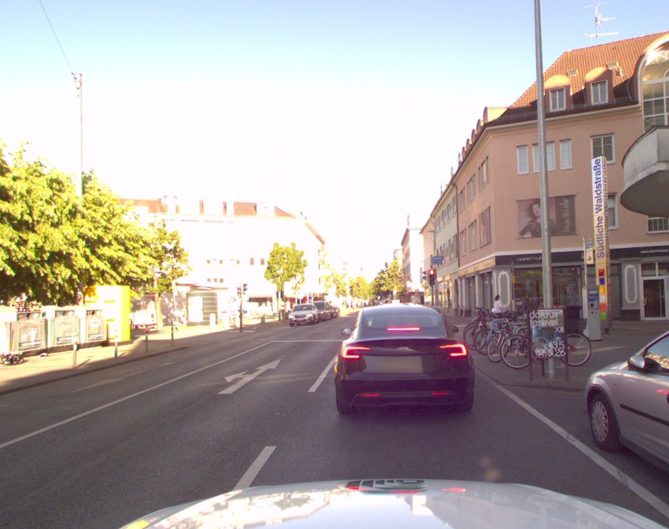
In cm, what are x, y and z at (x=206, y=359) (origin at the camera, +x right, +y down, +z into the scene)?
(-362, 276, 1416)

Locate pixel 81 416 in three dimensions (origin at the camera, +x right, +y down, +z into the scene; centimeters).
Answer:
(-359, 218, 715)

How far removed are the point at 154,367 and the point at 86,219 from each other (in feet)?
30.2

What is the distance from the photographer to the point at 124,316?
20.7m

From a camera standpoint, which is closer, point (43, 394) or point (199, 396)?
point (199, 396)

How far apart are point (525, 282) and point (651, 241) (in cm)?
886

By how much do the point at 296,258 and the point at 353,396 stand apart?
49509 millimetres

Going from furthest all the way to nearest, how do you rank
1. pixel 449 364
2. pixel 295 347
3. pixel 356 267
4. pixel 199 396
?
pixel 356 267 → pixel 295 347 → pixel 199 396 → pixel 449 364

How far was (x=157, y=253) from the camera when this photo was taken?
34357 millimetres

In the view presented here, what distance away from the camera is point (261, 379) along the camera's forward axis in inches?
379

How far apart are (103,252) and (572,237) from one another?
22.6m

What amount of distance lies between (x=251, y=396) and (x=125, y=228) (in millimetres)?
16927

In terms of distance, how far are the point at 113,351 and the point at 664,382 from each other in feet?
59.2

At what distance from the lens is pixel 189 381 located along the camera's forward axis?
10.1m

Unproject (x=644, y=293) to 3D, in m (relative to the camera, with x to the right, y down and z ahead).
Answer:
(16.07, 1.49, 23.32)

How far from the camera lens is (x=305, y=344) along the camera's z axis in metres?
17.1

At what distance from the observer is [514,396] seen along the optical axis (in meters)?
6.89

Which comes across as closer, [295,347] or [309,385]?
[309,385]

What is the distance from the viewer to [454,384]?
18.4 feet

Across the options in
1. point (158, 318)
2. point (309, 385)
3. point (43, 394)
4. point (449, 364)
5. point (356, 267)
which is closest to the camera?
point (449, 364)

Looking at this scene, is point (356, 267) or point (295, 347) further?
point (356, 267)

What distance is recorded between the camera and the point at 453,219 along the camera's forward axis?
136 feet

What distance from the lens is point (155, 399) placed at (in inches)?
322
